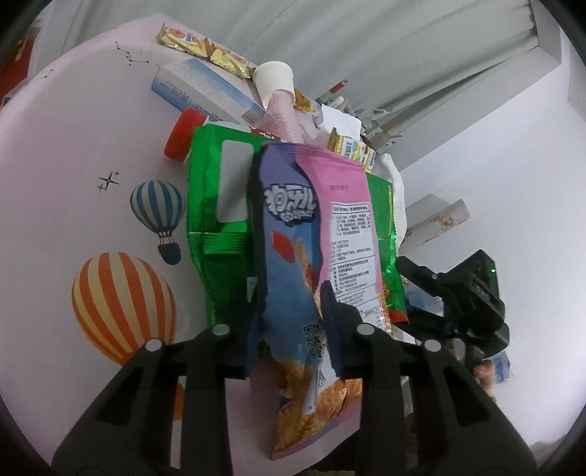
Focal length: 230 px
Point to the paper cup, then give the depth in centimeters. (x=274, y=78), 30 cm
Report the depth value at the point at (x=257, y=190). (Unit: centimeters) Roughly is fine. Just the number. 12
Which is the more distant of the point at (x=392, y=287) and the point at (x=372, y=72)? point at (x=372, y=72)
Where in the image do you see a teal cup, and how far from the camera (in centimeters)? Not in view.
